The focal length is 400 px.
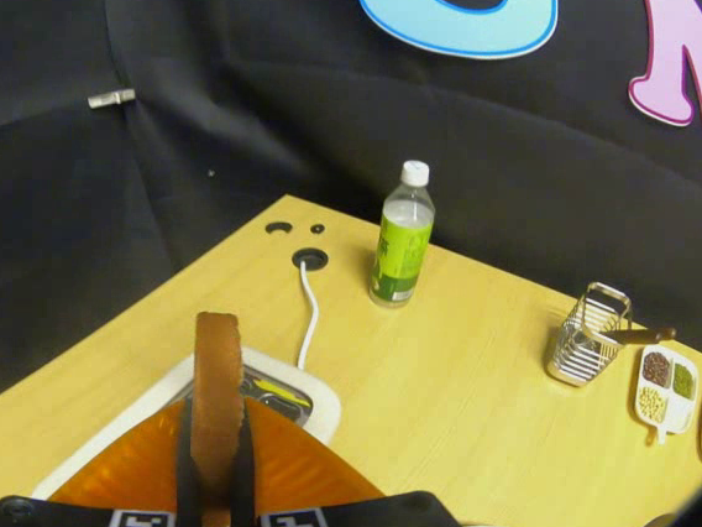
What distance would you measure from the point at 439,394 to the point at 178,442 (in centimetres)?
38.3

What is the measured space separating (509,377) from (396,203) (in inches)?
11.06

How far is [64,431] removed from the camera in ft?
1.043

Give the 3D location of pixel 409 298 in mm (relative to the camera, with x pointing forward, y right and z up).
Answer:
(555, 83, -55)

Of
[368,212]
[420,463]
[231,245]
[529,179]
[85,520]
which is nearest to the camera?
[85,520]

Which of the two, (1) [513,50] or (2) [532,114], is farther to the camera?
(2) [532,114]

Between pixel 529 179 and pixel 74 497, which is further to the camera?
pixel 529 179

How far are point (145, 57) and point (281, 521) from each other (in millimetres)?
849

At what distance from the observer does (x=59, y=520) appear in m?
0.051

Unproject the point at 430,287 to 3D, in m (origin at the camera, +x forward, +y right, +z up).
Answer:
(0.588, 0.119, -0.040)

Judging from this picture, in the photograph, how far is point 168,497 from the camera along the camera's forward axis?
2.92 inches

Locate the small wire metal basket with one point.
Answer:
(586, 335)

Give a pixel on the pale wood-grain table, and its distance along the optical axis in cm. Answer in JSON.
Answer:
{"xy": [446, 402], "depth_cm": 42.9}

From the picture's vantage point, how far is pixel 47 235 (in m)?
0.593

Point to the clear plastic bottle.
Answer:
(403, 236)

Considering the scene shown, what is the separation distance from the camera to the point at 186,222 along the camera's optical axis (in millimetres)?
846

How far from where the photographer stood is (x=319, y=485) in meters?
0.091

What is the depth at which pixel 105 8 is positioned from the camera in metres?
0.530

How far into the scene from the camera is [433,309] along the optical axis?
55.1 centimetres

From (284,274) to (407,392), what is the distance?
265mm
